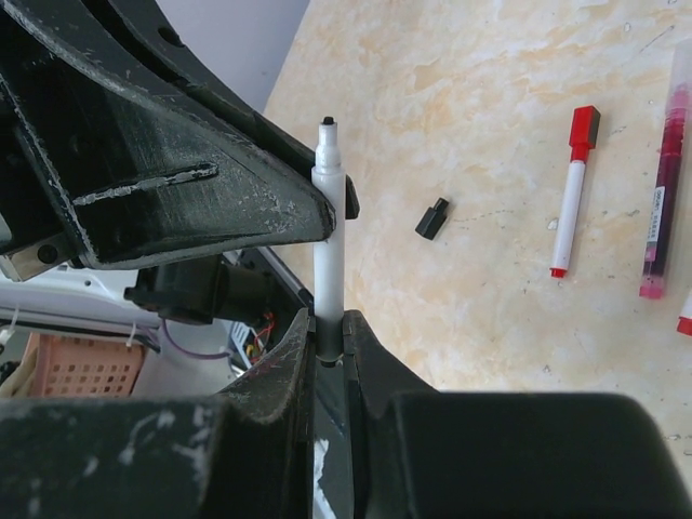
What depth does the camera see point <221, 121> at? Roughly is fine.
about 115 millimetres
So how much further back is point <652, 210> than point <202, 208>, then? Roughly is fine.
about 96 millimetres
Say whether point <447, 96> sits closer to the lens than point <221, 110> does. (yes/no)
no
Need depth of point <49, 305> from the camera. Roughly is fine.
about 672 millimetres
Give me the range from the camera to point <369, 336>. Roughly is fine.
about 120 millimetres
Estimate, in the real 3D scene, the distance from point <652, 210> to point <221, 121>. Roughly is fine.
about 224 millimetres
